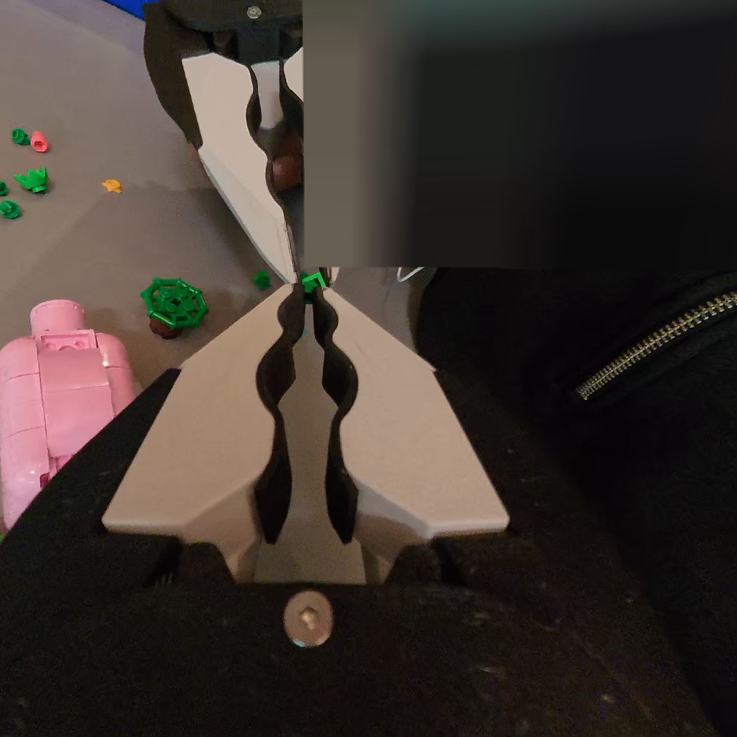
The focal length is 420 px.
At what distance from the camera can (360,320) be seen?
0.113 metres

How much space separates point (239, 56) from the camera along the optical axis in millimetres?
165

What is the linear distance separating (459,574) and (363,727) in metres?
0.023

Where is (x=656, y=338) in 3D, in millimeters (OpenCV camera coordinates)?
(110, -14, 180)

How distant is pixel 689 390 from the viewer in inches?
7.01

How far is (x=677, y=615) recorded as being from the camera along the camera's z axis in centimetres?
17.9

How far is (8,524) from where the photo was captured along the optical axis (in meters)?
0.117

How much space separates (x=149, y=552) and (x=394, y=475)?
0.130ft

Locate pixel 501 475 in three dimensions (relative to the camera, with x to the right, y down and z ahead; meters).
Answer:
(0.022, 0.018, 0.078)

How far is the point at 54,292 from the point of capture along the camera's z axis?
0.167 m

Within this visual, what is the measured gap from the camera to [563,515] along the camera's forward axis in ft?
0.239

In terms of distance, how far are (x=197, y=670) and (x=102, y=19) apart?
1.456 feet

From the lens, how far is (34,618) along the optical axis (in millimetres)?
51

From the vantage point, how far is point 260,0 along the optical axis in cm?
15.4

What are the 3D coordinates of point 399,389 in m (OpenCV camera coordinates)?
(0.006, 0.004, 0.093)

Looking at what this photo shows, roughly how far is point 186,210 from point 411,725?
0.261 m

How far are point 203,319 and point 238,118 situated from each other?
0.099 m

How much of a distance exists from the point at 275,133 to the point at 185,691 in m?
0.213
